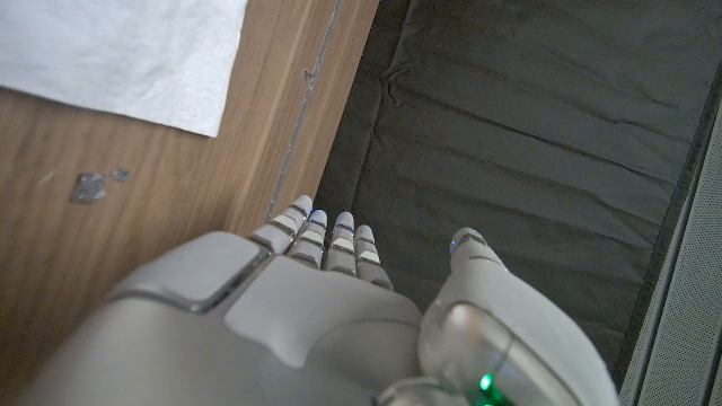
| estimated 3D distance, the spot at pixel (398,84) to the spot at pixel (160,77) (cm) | 55.4 |
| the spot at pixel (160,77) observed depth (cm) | 11.2 |
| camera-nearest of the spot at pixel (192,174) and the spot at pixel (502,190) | spot at pixel (192,174) |
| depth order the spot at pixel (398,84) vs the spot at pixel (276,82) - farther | spot at pixel (398,84) |
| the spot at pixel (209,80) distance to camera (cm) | 14.1 |
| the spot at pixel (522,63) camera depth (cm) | 59.5 |
